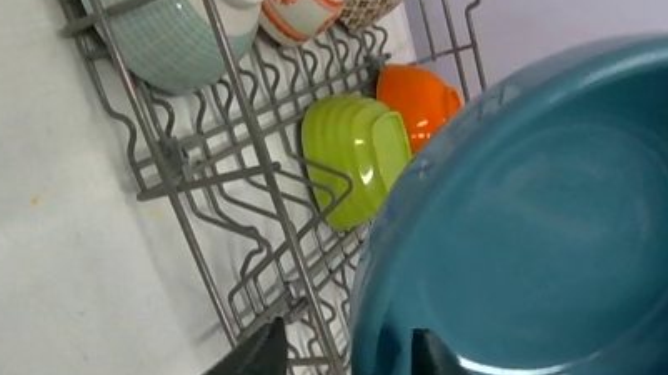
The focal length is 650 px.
[request] Should someone behind the camera, looking the same way, grab the blue bowl at pixel column 652, row 234 with their right or left hand if they want to reach across their body?
[reply] left
[request] If a curtain were drawn across the photo starting from the left edge, would the blue bowl at pixel column 652, row 234 be hidden before the centre is?
[reply] no
